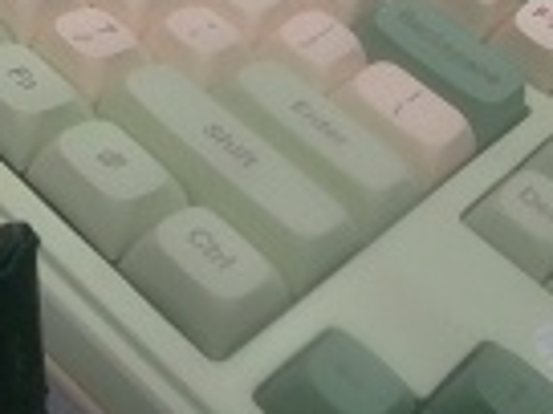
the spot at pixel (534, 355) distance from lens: 148 mm
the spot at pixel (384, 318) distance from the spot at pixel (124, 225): 45 mm
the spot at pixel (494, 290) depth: 155 mm
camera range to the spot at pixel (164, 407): 129 mm
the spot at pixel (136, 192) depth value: 142 mm
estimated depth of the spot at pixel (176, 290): 136 mm
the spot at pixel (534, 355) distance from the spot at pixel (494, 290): 14 mm
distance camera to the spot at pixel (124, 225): 141 mm
